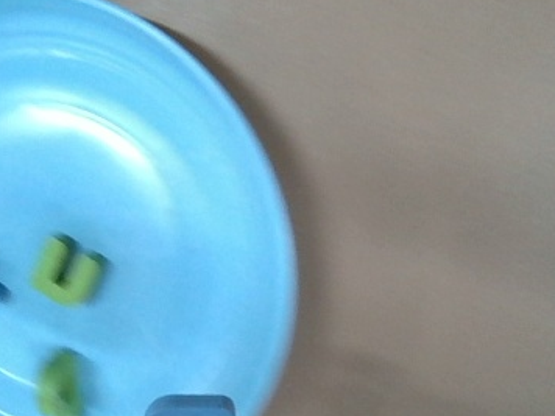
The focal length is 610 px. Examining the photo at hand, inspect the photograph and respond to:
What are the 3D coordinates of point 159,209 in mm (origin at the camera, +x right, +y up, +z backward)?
(-44, -1, -223)

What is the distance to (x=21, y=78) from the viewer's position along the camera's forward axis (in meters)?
0.218

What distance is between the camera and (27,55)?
214 millimetres

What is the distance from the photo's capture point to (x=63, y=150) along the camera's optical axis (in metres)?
0.224

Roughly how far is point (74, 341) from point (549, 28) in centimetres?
20.4

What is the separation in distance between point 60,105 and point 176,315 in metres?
0.090

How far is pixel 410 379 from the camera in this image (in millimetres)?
229

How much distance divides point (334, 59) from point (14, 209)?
0.437 ft

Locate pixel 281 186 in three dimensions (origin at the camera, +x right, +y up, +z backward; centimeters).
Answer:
(0.1, 0.8, -22.2)

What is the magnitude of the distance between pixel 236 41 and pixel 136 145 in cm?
5.1

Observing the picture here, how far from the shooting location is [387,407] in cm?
23.2

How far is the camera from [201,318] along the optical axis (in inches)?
8.91

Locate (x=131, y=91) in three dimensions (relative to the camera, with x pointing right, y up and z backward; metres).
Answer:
(-0.051, 0.041, -0.212)

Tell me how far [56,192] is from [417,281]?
13.9 centimetres

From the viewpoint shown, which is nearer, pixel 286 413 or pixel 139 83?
pixel 139 83

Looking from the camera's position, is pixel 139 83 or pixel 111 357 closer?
pixel 139 83

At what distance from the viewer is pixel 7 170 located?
0.749 feet

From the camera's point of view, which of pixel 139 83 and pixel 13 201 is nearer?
pixel 139 83

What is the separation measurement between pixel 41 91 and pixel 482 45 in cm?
15.3

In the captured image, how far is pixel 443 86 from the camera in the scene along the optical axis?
0.211m

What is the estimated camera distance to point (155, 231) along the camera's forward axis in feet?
0.738
